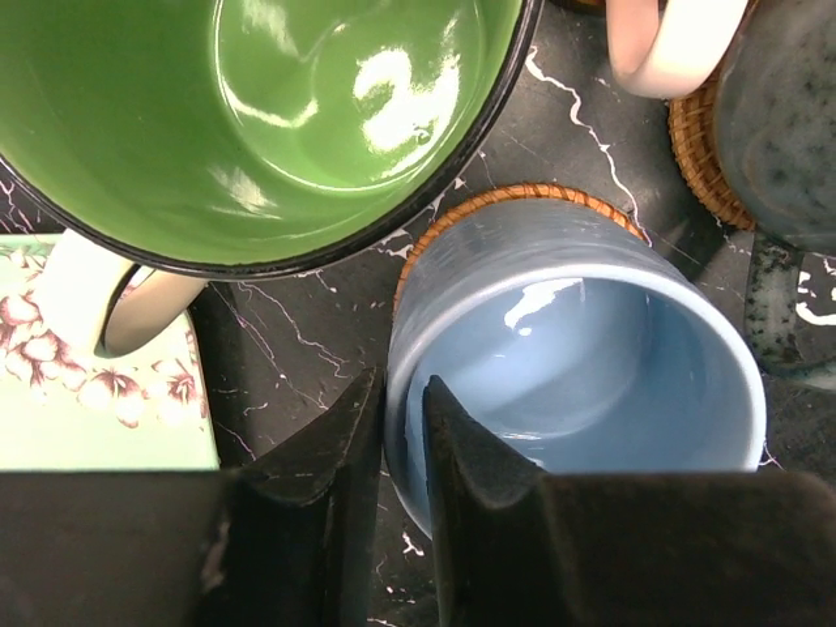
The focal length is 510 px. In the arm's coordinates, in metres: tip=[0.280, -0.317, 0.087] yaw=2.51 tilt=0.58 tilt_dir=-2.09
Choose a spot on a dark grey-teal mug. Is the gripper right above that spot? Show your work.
Dark grey-teal mug: pixel (776, 94)
Going straight down, the gripper lands at: (402, 382)
Gap right in the image ~ 0.091 m
Gap up in the image ~ 0.078 m
Image right, in the arm's axes = (cos(yaw), sin(yaw)) = (cos(2.51), sin(2.51)) = (-0.807, 0.590)
Image up, in the arm's axes = (-sin(yaw), cos(yaw)) = (-0.590, -0.807)
Move = gap right * image right + gap up * image up = 0.091 * (-0.807, 0.590) + 0.078 * (-0.590, -0.807) = (-0.119, -0.009) m
Goal = tip + move = (0.280, -0.317) + (-0.119, -0.009) = (0.161, -0.326) m
Distance to move = sqrt((-0.119)**2 + (-0.009)**2) = 0.119 m
Lined up (within 0.02 m)? 0.119 >= 0.02, so no
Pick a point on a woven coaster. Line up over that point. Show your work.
Woven coaster: pixel (527, 190)
Going straight down, the gripper lands at: (402, 382)
Gap right in the image ~ 0.042 m
Gap up in the image ~ 0.052 m
Image right, in the arm's axes = (cos(yaw), sin(yaw)) = (cos(2.51), sin(2.51)) = (-0.807, 0.590)
Image up, in the arm's axes = (-sin(yaw), cos(yaw)) = (-0.590, -0.807)
Move = gap right * image right + gap up * image up = 0.042 * (-0.807, 0.590) + 0.052 * (-0.590, -0.807) = (-0.065, -0.017) m
Goal = tip + move = (0.280, -0.317) + (-0.065, -0.017) = (0.215, -0.334) m
Distance to move = sqrt((-0.065)**2 + (-0.017)**2) = 0.067 m
Lined up to begin with (within 0.02 m)? 0.067 >= 0.02, so no
